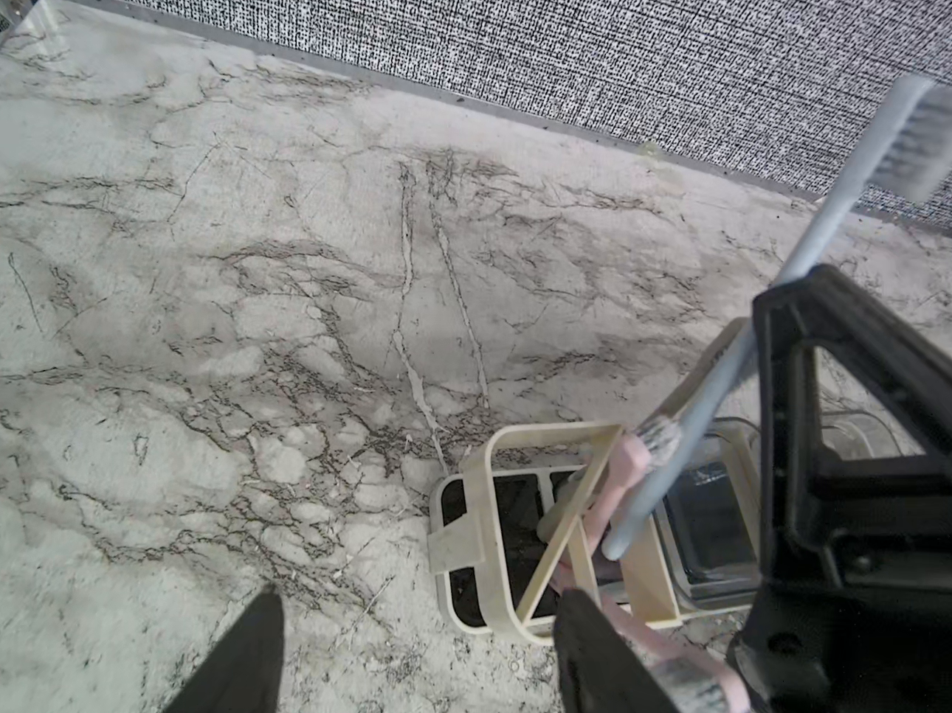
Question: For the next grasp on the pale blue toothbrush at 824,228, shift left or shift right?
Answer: right

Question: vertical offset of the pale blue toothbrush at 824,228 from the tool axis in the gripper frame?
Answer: up: 0.054 m

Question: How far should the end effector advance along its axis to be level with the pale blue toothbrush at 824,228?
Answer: approx. 0.061 m

